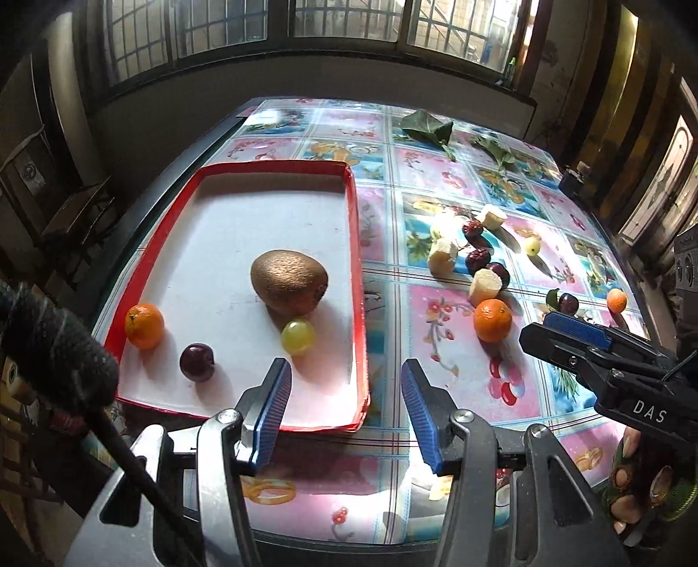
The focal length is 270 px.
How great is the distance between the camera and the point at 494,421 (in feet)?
0.56

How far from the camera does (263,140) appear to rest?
40.4cm

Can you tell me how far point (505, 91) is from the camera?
2.977 ft

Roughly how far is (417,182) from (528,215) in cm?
19.1

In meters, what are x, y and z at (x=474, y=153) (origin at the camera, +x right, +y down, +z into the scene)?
(0.262, -0.290, 0.449)

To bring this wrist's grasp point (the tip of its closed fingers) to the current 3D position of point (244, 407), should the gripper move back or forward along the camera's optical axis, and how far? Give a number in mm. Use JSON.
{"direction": "back", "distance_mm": 49}

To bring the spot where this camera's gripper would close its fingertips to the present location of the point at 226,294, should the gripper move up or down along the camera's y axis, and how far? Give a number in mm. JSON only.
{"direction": "up", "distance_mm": 35}

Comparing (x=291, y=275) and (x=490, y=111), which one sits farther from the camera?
(x=490, y=111)

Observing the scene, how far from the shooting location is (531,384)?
0.617ft

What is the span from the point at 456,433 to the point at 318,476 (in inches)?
4.55

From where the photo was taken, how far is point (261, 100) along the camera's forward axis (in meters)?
0.55

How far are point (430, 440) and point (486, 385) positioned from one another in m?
0.15

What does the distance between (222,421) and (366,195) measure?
30.0 centimetres

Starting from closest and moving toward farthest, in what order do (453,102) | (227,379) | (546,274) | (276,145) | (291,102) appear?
(227,379) → (546,274) → (276,145) → (291,102) → (453,102)

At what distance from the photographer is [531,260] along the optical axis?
28.0 centimetres

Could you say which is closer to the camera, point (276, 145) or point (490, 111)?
point (276, 145)

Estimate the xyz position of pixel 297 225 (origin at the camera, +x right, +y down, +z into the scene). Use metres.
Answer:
(-0.051, -0.072, 0.271)

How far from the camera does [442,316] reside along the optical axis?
224 millimetres

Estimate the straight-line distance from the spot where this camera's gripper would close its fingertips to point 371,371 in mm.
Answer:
68

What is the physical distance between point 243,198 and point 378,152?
9.17 inches

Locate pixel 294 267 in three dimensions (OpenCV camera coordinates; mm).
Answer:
(-36, -20, 186)

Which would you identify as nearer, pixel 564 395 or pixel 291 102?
pixel 564 395

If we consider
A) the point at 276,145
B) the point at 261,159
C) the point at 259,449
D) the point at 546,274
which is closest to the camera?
the point at 259,449

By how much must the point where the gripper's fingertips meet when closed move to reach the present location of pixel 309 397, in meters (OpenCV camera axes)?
(-0.025, 0.036, 0.045)

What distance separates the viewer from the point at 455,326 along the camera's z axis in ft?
0.72

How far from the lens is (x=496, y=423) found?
169 mm

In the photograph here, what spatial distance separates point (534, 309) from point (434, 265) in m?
0.12
